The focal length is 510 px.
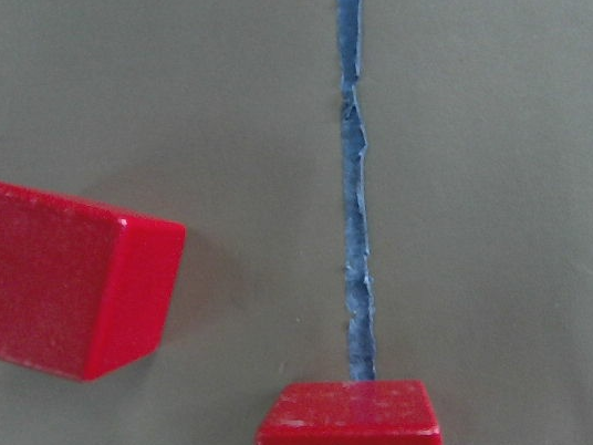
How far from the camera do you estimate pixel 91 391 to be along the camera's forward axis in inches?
7.72

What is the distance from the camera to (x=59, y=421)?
197 mm

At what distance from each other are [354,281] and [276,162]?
53 mm

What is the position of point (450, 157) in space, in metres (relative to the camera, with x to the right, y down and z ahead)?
(0.055, -0.023, 0.182)

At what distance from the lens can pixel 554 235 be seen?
0.176 meters

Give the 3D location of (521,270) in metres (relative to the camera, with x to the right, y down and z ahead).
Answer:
(0.079, 0.017, 0.177)

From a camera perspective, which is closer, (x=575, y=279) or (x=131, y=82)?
(x=575, y=279)

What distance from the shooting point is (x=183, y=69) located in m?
0.198

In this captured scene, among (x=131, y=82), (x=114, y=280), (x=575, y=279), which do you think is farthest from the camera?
(x=131, y=82)

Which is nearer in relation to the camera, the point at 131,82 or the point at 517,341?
the point at 517,341

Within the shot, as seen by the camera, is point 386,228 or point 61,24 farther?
point 61,24

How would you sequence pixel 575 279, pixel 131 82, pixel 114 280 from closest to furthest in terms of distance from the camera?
pixel 114 280, pixel 575 279, pixel 131 82

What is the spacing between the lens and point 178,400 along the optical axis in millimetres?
191

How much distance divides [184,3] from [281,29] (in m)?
0.039

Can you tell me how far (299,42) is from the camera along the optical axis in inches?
7.56

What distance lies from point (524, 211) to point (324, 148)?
75mm

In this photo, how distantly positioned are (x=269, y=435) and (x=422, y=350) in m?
0.070

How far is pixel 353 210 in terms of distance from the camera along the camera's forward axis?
186 mm

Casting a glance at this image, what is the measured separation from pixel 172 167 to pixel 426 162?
9.5 cm

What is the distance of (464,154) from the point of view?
0.597 feet

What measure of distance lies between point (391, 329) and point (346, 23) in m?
0.113

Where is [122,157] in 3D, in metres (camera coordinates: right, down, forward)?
(-0.067, -0.025, 0.199)

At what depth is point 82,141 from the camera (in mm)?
202
